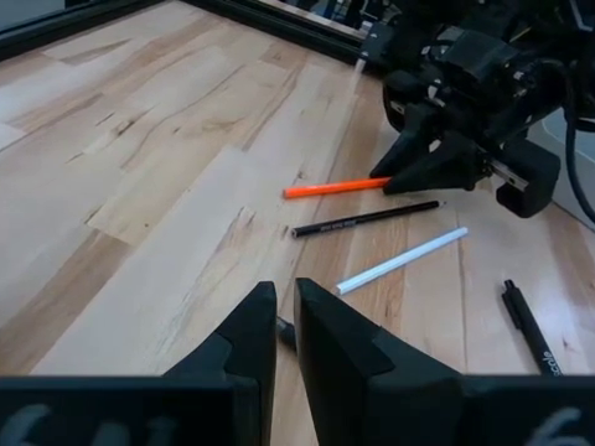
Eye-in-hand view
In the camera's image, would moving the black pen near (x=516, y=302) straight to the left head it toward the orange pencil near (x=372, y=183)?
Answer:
yes
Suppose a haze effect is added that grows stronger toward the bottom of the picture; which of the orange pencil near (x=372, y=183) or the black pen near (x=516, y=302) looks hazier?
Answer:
the black pen
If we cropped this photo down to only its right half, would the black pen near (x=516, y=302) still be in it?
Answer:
yes
